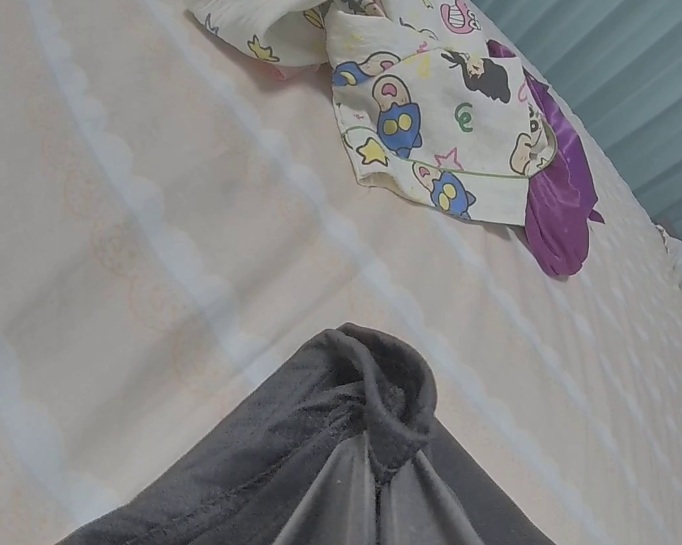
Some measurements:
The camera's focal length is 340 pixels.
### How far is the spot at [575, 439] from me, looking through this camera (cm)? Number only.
20.1

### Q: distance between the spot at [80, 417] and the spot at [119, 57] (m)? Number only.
0.182

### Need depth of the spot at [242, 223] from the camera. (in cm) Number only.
15.3

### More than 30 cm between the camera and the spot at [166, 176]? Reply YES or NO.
NO

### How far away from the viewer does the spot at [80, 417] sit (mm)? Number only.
92

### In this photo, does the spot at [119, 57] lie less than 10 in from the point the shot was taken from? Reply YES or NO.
YES

